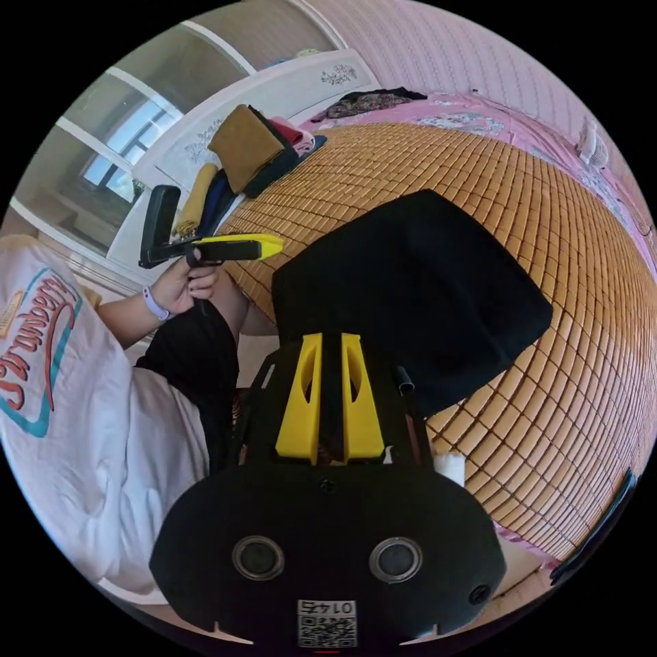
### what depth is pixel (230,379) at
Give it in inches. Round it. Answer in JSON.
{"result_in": 15}

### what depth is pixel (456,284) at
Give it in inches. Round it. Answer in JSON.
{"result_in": 8}

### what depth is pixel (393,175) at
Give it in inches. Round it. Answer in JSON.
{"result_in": 14}

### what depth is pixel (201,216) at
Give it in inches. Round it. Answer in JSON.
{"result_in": 22}

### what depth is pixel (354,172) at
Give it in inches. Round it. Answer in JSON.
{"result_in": 16}

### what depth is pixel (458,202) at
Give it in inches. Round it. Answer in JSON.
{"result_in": 11}

